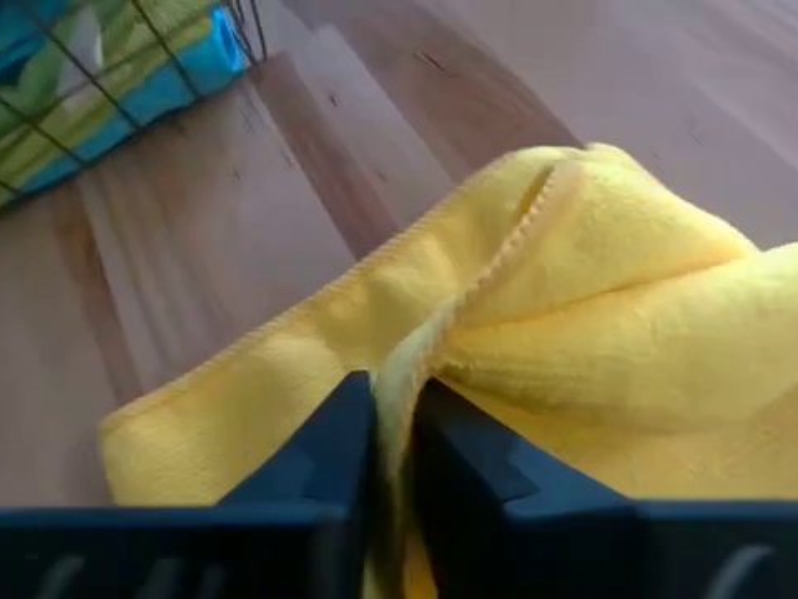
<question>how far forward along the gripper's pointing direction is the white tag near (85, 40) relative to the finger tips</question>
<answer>11 centimeters</answer>
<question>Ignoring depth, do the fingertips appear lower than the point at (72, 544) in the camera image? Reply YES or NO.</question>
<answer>NO</answer>
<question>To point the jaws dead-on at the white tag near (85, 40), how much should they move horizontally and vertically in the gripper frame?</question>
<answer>left by 10 centimeters, up by 8 centimeters</answer>
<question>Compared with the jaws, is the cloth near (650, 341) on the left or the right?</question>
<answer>right</answer>
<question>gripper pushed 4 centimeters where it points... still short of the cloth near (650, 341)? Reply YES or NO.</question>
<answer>NO</answer>
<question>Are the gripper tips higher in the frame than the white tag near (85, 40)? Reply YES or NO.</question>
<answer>NO</answer>
